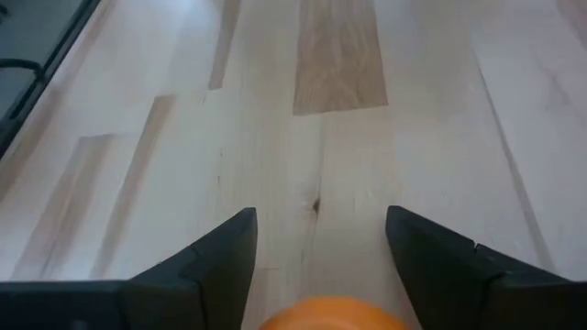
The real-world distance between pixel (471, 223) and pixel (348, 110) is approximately seven centimetres.
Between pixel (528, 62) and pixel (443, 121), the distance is five centimetres.
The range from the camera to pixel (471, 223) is ten centimetres.
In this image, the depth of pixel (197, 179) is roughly fourteen centimetres.
